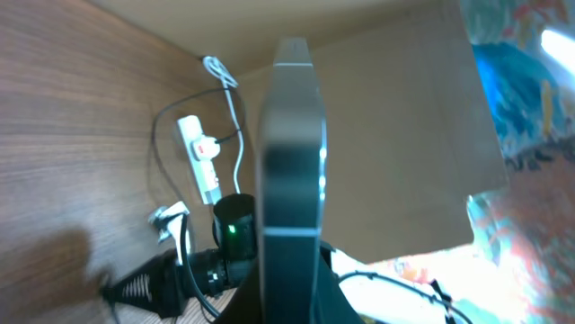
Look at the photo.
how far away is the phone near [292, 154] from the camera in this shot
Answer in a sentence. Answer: I'd estimate 4.9 cm.
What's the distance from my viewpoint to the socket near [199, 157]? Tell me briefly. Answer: Maybe 63.8 cm.
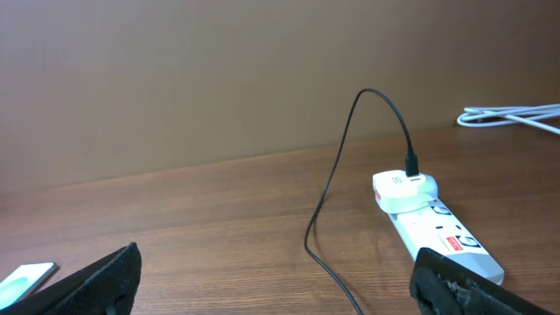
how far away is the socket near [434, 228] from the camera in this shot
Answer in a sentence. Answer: I'd estimate 30.7 cm.
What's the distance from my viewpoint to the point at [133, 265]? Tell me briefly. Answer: Maybe 9.1 cm.
